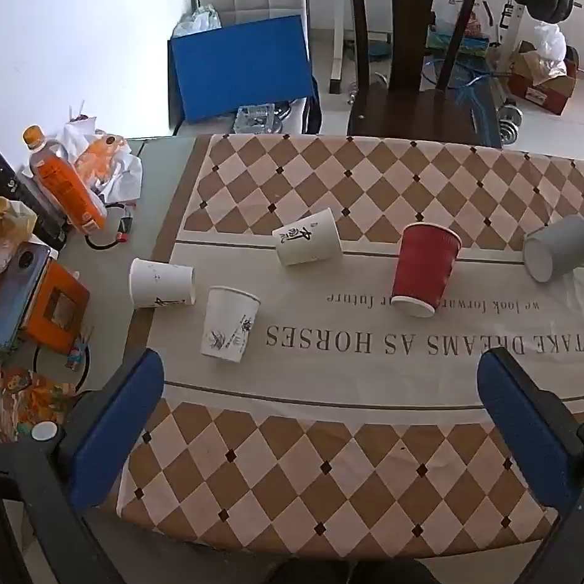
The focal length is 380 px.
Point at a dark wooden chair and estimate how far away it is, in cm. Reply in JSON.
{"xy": [412, 52], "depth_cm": 120.1}
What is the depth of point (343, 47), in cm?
218.5
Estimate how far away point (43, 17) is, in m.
0.495
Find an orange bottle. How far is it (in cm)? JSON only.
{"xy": [64, 179], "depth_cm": 49.8}
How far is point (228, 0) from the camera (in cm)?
115.0
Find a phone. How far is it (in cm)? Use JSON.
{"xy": [15, 293], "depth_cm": 40.6}
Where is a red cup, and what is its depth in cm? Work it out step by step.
Pixel: (425, 269)
Edges: (397, 260), (449, 278)
Apparent span = √((449 − 397)² + (278 − 260)²) = 55 px
Real span ≈ 7.5 cm
Depth = focal length × real span / apparent span = 380 × 7.5 / 55 = 51.8 cm
